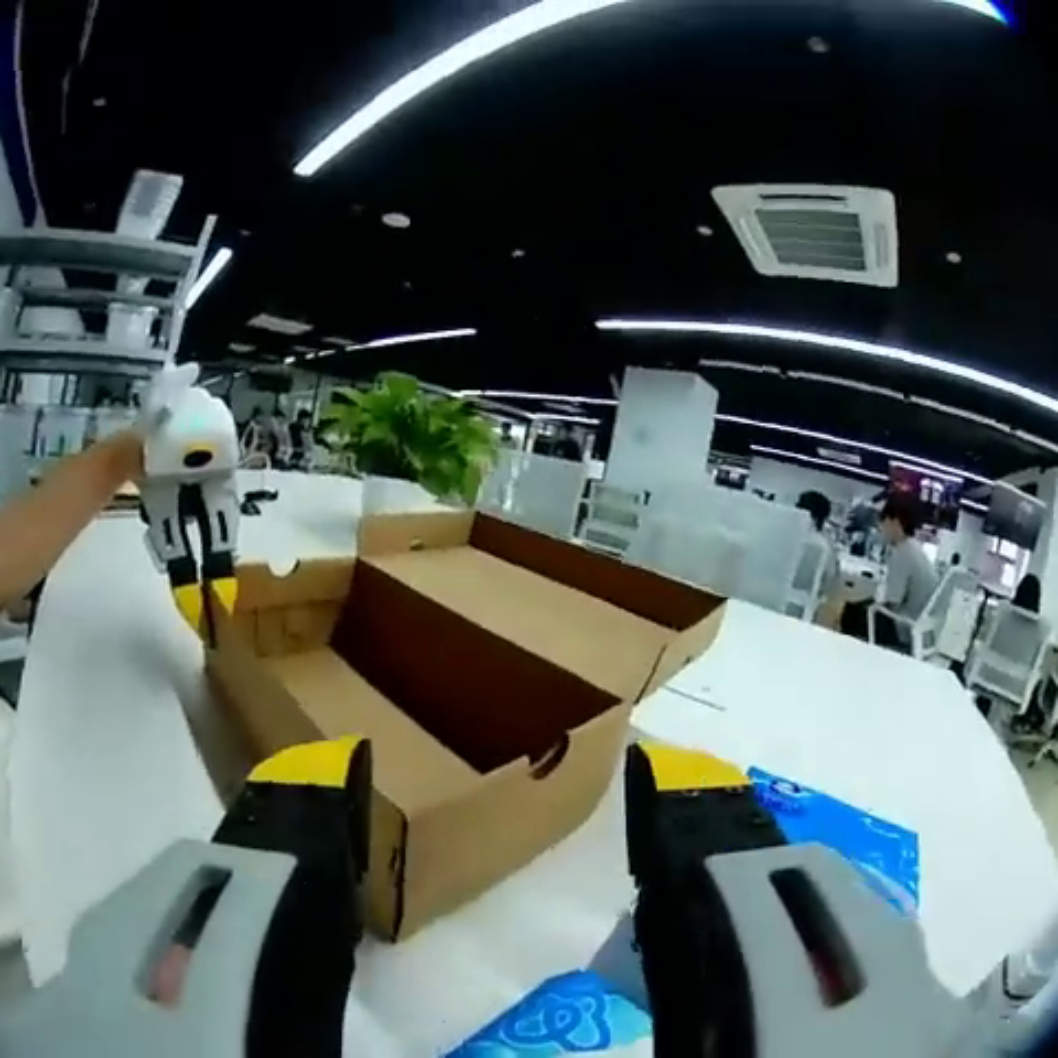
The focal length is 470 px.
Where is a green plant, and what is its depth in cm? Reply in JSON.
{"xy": [397, 430], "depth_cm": 84.8}
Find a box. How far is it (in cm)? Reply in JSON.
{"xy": [486, 649], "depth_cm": 31.3}
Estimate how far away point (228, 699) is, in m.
0.277
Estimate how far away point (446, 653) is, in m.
0.337
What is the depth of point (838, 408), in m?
3.888
